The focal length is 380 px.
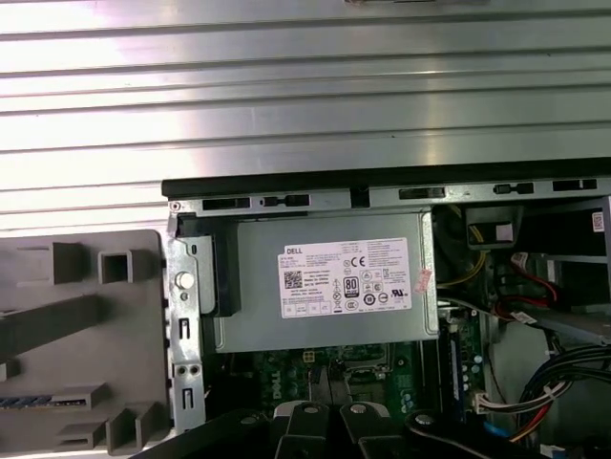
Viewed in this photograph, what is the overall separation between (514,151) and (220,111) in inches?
12.14

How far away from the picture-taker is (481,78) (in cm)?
39.3

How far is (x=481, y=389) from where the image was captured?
363 mm

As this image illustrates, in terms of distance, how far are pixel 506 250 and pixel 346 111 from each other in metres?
0.204

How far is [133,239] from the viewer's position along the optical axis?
375 millimetres

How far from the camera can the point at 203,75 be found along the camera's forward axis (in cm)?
38.7

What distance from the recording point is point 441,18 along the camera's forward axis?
1.294 feet

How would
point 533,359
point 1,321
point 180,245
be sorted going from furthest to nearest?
point 533,359
point 1,321
point 180,245

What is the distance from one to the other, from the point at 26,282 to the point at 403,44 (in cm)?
45.0

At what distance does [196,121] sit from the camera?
38.5cm

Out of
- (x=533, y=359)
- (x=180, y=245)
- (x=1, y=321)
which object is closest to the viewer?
(x=180, y=245)

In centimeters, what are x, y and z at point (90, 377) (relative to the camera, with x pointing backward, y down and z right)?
(-36.7, 14.1, -21.2)

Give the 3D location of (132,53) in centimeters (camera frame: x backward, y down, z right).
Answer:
(-38.6, -18.7, -17.9)

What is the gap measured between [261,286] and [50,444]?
0.314 metres

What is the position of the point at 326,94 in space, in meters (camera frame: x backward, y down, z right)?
(-0.389, -0.145, 0.022)

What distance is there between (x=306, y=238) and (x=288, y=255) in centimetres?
1.5

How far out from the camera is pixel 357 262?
22.4 cm

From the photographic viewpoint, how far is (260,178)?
0.214 meters

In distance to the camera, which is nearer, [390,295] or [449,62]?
[390,295]

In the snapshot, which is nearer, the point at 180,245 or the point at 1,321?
the point at 180,245

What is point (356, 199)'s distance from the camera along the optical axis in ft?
0.709

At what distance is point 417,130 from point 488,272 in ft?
0.523
